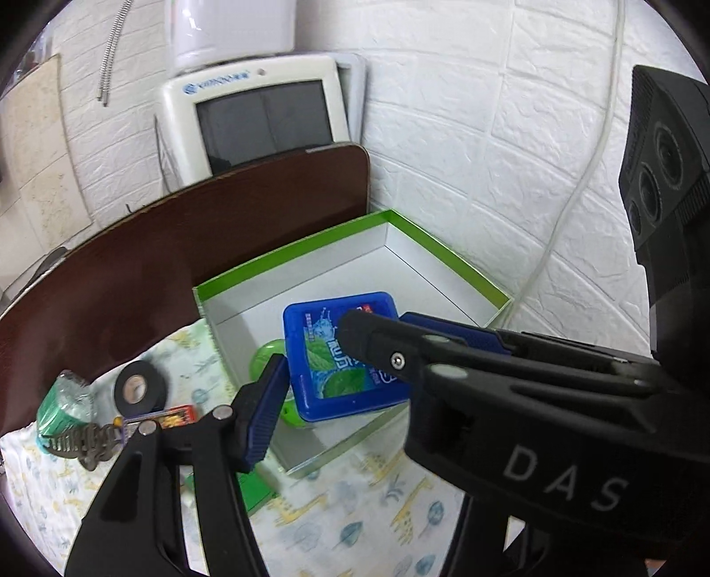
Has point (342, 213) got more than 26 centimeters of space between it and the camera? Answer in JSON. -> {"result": true}
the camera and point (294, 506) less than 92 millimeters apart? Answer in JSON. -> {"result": false}
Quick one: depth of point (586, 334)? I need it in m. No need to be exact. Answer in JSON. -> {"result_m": 0.21}
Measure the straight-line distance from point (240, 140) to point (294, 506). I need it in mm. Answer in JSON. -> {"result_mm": 359}
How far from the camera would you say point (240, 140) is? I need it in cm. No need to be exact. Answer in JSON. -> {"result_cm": 24}
